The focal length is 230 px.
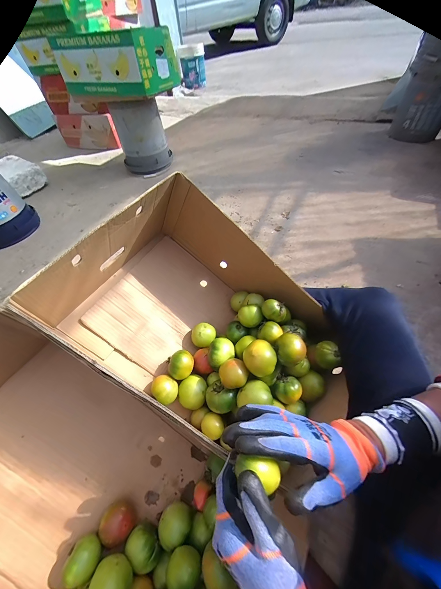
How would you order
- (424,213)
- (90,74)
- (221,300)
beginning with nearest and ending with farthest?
(221,300), (424,213), (90,74)

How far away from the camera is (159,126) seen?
135.9 cm

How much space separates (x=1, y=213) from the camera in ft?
3.44

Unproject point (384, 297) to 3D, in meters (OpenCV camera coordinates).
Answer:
(0.311, 0.006, 0.437)

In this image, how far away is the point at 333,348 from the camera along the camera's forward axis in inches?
17.91

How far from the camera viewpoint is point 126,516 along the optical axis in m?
0.40

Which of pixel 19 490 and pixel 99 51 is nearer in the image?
pixel 19 490

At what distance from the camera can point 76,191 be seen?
1422mm

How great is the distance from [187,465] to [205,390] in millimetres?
158

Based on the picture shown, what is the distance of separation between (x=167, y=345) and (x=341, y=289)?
40.9 cm

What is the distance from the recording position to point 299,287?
0.48m

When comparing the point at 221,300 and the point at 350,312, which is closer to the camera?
the point at 350,312

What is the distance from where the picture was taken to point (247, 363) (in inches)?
17.02

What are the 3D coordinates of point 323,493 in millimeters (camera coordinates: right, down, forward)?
(99, 190, 222)

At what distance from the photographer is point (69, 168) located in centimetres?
163.4

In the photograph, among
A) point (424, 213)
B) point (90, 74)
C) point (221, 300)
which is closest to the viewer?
point (221, 300)

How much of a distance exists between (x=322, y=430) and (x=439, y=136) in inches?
84.86

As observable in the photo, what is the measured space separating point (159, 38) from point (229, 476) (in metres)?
1.68

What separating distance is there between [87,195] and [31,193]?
15.03 inches

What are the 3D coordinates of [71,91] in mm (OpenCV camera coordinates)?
(-817, -1111, 1263)

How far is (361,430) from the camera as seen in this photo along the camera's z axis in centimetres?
28.4

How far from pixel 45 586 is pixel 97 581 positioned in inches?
4.39

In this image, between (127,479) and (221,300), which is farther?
(221,300)
